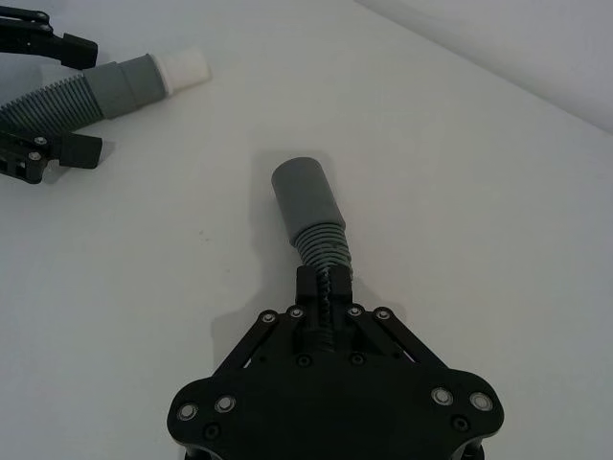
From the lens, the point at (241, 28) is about 23.6 cm away.
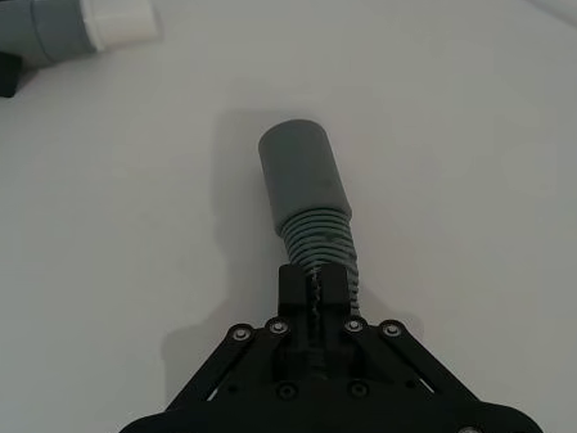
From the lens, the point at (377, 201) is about 18.1 cm away.
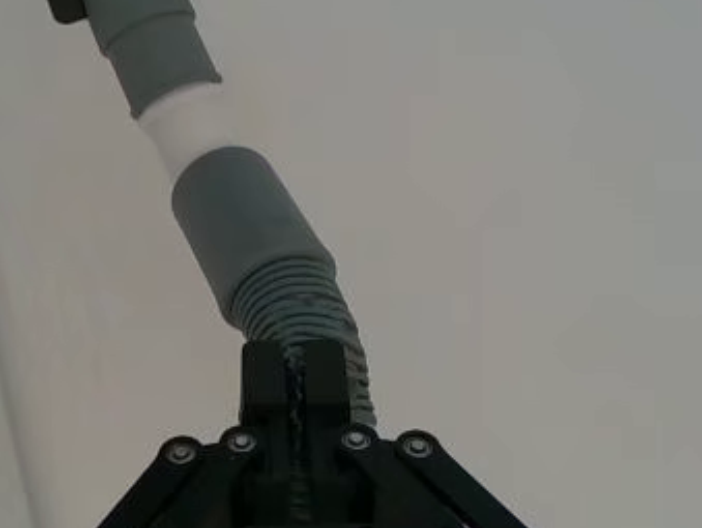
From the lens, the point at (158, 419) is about 42.6 cm away.
